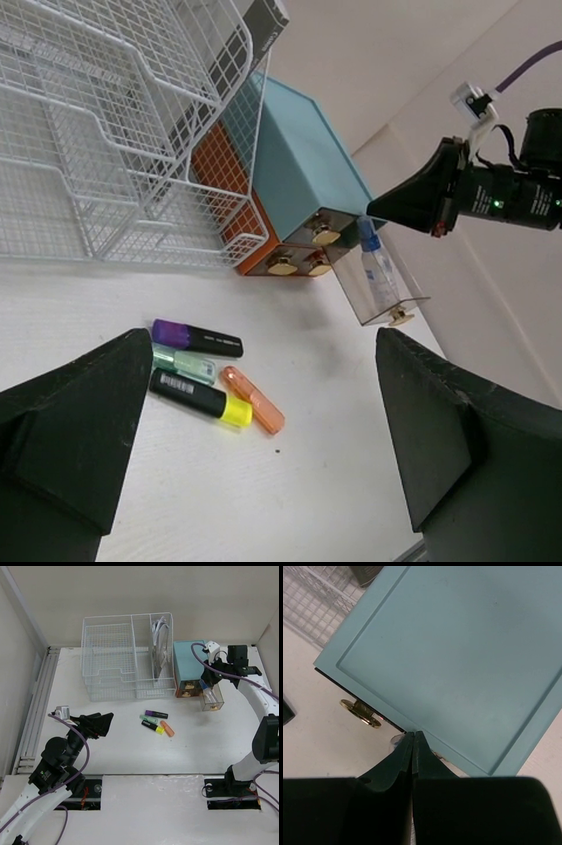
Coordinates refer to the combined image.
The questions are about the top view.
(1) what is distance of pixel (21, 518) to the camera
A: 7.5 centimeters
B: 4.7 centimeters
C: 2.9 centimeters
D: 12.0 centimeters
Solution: A: 7.5 centimeters
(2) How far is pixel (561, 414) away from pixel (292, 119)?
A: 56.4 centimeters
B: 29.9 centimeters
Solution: A: 56.4 centimeters
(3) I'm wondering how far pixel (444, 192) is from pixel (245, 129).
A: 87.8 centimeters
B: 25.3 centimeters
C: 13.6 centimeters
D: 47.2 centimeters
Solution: B: 25.3 centimeters
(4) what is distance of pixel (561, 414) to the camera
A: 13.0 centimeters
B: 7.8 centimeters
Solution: B: 7.8 centimeters
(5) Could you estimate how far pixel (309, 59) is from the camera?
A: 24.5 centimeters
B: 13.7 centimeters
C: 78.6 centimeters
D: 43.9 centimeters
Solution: C: 78.6 centimeters
